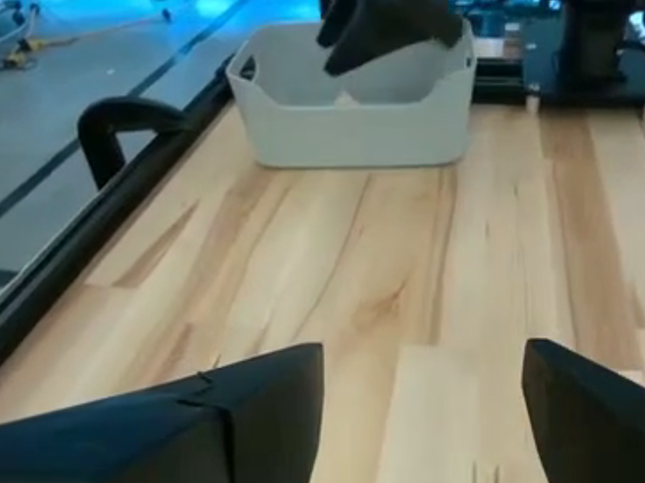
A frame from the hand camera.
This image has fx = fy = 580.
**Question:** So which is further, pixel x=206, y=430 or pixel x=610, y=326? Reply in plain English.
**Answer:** Pixel x=610, y=326 is farther.

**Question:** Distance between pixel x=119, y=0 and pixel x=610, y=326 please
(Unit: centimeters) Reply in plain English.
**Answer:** Best guess: 419.2cm.

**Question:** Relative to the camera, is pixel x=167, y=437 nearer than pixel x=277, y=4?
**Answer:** Yes.

